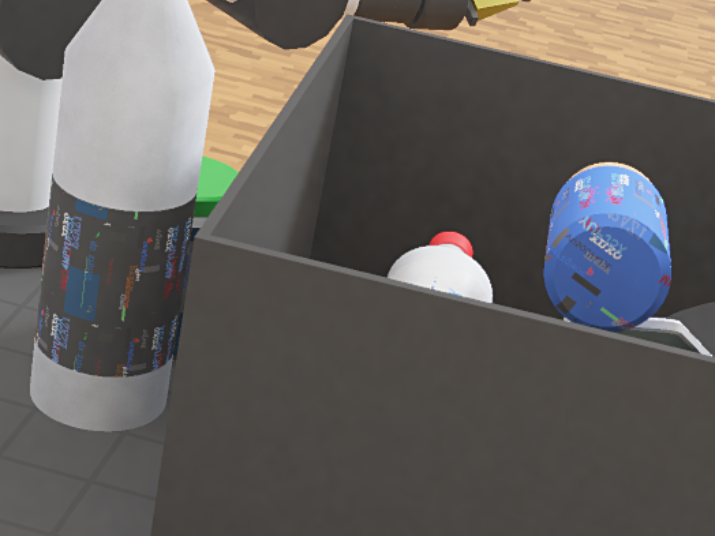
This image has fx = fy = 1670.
distance pixel (452, 225) to the bottle at (122, 197) (cm) = 32.2
the jar at (607, 248) z distance from camera (cm) = 93.6
nearer of pixel (452, 225) and the bottle at (122, 197) = bottle at (122, 197)
